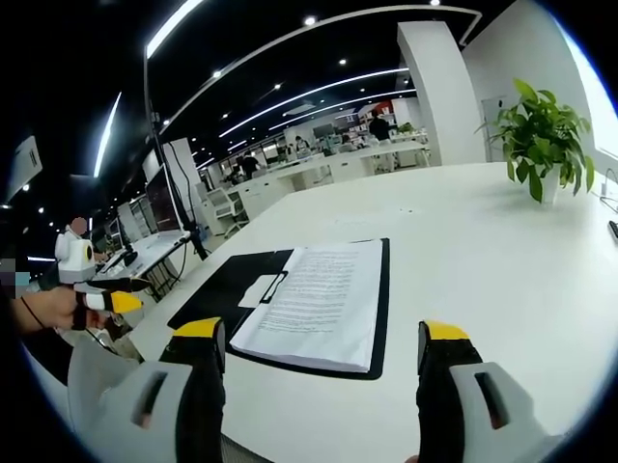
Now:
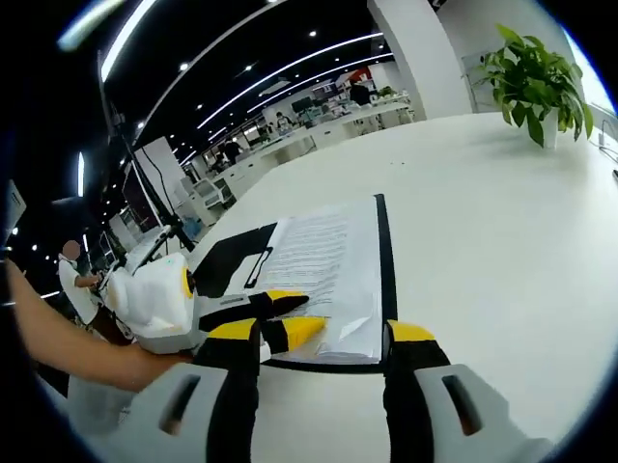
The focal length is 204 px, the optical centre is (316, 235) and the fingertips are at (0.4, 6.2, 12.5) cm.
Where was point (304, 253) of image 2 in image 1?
[315, 280]
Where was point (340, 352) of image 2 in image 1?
[337, 361]
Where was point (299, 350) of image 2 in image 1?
[303, 357]
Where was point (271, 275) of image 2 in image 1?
[285, 294]
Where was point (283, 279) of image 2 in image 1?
[295, 298]
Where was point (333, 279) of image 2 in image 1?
[339, 305]
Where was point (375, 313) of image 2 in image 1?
[369, 334]
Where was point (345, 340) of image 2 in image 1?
[343, 352]
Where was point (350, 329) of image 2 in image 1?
[349, 344]
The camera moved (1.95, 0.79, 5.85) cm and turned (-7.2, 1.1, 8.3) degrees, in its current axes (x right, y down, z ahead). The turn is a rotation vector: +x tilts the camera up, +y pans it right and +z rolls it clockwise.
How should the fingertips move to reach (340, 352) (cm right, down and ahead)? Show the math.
Same point in image 1: (337, 361)
Lens distortion: too large to triangulate
Depth ≈ 16.3 cm
Right of the camera ≈ 2.2 cm
Down from the camera ≈ 10.7 cm
Offset = (right, down, depth) - fingertips = (2.2, 10.7, 16.3) - (0.4, 6.2, 12.5) = (1.8, 4.5, 3.8) cm
Would closing now pinch that exact spot? no
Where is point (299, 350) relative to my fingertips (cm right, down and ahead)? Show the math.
Same point in image 1: (303, 357)
Lens distortion: too large to triangulate
Depth ≈ 18.1 cm
Right of the camera ≈ -1.7 cm
Down from the camera ≈ 11.6 cm
Offset = (right, down, depth) - fingertips = (-1.7, 11.6, 18.1) - (0.4, 6.2, 12.5) = (-2.1, 5.4, 5.6) cm
Would closing now pinch that exact spot? no
